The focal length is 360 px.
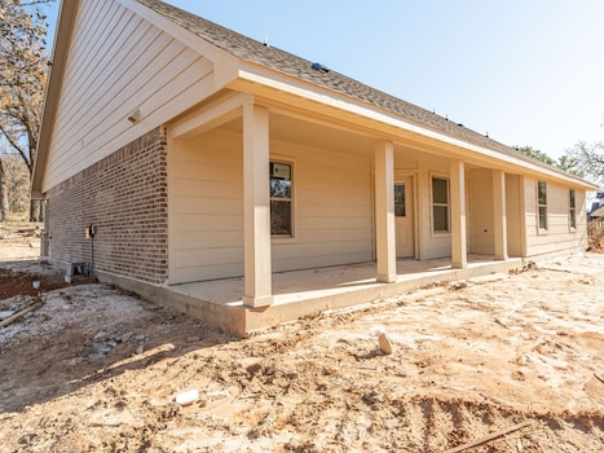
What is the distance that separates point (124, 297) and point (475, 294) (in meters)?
5.32

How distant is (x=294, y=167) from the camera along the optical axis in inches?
261

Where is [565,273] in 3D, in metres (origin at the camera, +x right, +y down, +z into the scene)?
(5.67, 1.01, 7.37)

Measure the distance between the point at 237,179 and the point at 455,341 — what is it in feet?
13.2

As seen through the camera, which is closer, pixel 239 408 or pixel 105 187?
pixel 239 408

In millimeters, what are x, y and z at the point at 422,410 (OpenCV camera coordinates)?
(736, 1120, 2153)

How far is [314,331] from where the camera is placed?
12.0ft

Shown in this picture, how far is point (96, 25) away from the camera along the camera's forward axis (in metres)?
7.26

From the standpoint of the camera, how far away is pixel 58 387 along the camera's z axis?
2892 millimetres

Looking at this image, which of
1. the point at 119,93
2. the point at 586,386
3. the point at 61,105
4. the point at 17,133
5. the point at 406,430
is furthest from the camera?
the point at 17,133

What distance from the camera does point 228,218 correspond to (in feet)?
18.8

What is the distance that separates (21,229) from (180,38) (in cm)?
1900

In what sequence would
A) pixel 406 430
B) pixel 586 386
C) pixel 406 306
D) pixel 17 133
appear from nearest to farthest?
pixel 406 430 < pixel 586 386 < pixel 406 306 < pixel 17 133

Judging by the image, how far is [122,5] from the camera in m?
6.02

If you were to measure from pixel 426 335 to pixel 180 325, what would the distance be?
266 centimetres

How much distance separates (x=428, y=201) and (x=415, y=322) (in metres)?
5.04

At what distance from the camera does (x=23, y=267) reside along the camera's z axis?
34.6ft

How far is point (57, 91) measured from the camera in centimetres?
998

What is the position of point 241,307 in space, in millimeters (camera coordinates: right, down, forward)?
(-608, 816, 3661)

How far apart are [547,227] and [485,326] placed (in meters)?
8.11

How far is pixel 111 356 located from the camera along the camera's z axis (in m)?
3.44

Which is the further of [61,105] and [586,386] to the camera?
[61,105]

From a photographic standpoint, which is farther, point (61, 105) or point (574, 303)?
point (61, 105)
